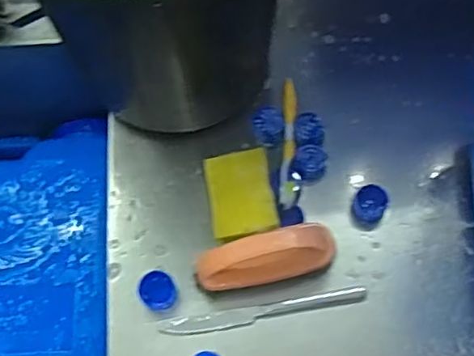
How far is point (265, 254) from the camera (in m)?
0.609
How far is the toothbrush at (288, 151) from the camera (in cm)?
67.7
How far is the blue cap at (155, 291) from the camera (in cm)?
62.7
